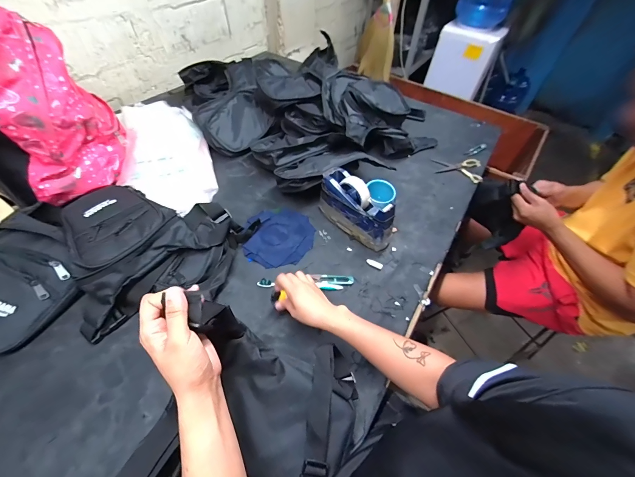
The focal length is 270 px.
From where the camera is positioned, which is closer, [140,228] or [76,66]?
[140,228]

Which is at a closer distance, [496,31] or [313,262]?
[313,262]

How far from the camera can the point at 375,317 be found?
0.550m

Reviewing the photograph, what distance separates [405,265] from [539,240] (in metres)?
0.554

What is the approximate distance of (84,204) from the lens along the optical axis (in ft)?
1.864

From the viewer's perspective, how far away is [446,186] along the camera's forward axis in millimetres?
800

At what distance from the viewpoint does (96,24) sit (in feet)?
2.823

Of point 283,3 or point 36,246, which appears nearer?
point 36,246

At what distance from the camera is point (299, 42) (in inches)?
57.64

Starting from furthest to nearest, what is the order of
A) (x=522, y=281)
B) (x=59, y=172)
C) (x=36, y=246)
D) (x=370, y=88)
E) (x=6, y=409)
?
(x=370, y=88)
(x=522, y=281)
(x=59, y=172)
(x=36, y=246)
(x=6, y=409)

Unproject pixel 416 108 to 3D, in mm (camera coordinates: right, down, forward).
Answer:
(386, -509, 1047)

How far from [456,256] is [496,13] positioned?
1.298 metres

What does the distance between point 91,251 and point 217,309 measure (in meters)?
0.338

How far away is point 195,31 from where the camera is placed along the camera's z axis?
109.9cm

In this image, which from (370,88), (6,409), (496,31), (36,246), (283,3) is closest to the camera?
(6,409)

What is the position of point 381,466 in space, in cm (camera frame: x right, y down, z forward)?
(6.1, 21.8, 25.7)

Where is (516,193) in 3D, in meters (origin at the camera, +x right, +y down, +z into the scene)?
(0.511, -0.116, 0.689)

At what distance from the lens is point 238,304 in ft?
1.807

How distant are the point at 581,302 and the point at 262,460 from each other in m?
0.867

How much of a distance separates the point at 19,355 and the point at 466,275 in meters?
1.075

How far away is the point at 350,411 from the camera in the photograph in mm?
378

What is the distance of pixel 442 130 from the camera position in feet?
3.323

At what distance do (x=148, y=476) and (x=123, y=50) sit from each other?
4.037ft
